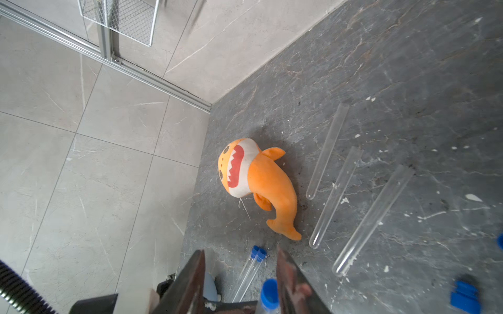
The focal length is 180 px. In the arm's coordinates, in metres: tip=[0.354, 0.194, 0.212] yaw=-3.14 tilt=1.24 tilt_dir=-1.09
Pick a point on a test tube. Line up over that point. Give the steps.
Test tube: pixel (402, 174)
Going straight down, the gripper lands at: (243, 257)
Gap right in the picture ≈ 0.049 m
Gap up in the picture ≈ 0.084 m
Picture right, in the arm's axes = (cos(yaw), sin(yaw)) = (cos(-3.14), sin(-3.14)) = (-1.000, -0.002)
Picture up, in the arm's axes = (-sin(yaw), cos(yaw)) = (0.002, -1.000)
Move = gap right × picture right + gap up × picture up = 0.049 × (-1.000, -0.002) + 0.084 × (0.002, -1.000) = (-0.049, -0.084) m
New position = tip + move = (0.354, 0.194) + (-0.049, -0.084) = (0.305, 0.110) m
Length of the move = √((-0.049)² + (-0.084)²) = 0.097 m
Lined up to begin with (within 0.02 m)? 0.097 ≥ 0.02, so no
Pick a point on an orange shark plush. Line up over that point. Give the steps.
Orange shark plush: pixel (250, 172)
Going straight down, the gripper lands at: (243, 257)
Gap right in the picture ≈ -0.142 m (measured in the arm's xy plane; from this camera angle, the point appears right of the landing spot)
Gap up in the picture ≈ 0.137 m
Picture right, in the arm's axes = (cos(yaw), sin(yaw)) = (cos(-3.14), sin(-3.14)) = (-1.000, -0.002)
Picture up, in the arm's axes = (-sin(yaw), cos(yaw)) = (0.002, -1.000)
Move = gap right × picture right + gap up × picture up = -0.142 × (-1.000, -0.002) + 0.137 × (0.002, -1.000) = (0.142, -0.137) m
New position = tip + move = (0.354, 0.194) + (0.142, -0.137) = (0.496, 0.057) m
Length of the move = √(0.142² + (-0.137)²) = 0.197 m
Lined up to begin with (within 0.02 m)? 0.197 ≥ 0.02, so no
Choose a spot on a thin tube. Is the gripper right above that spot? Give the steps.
Thin tube: pixel (343, 108)
Going straight down, the gripper lands at: (243, 257)
Gap right in the picture ≈ 0.017 m
Gap up in the picture ≈ 0.202 m
Picture right, in the arm's axes = (cos(yaw), sin(yaw)) = (cos(-3.14), sin(-3.14)) = (-1.000, -0.002)
Picture up, in the arm's axes = (-sin(yaw), cos(yaw)) = (0.002, -1.000)
Move = gap right × picture right + gap up × picture up = 0.017 × (-1.000, -0.002) + 0.202 × (0.002, -1.000) = (-0.017, -0.202) m
New position = tip + move = (0.354, 0.194) + (-0.017, -0.202) = (0.337, -0.008) m
Length of the move = √((-0.017)² + (-0.202)²) = 0.203 m
Lined up (within 0.02 m)? 0.203 ≥ 0.02, so no
